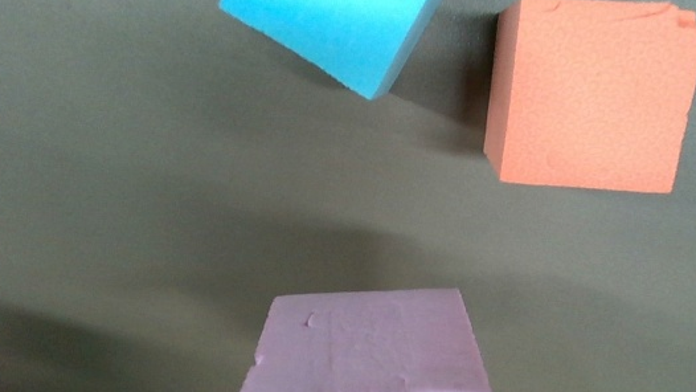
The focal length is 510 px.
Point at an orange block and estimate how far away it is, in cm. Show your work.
Position in the image: (596, 77)
Endpoints: (589, 187), (602, 2)
Size in pixels = sqrt((602 - 589)^2 + (187 - 2)^2) = 185 px
Real size: about 5.9 cm
Distance = focal length * real size / size in pixels = 510 * 5.9 / 185 = 16.3 cm
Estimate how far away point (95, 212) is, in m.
0.25
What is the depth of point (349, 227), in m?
0.25
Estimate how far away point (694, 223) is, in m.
0.23
